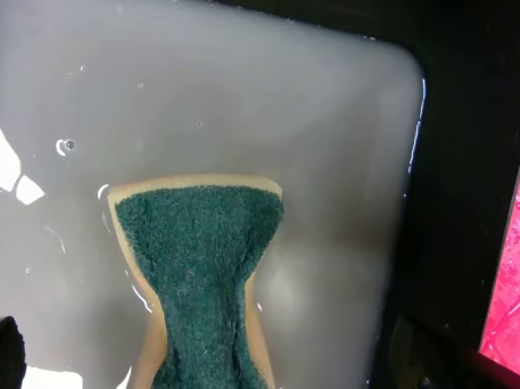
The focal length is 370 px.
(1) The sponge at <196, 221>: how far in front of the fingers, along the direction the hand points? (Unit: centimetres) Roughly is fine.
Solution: 2 cm
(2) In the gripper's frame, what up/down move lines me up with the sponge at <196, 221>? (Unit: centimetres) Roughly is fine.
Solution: 2 cm up
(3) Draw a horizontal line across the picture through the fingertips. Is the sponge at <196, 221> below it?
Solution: no
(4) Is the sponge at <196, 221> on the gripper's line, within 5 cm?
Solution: yes
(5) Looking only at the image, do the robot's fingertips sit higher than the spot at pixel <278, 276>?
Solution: no
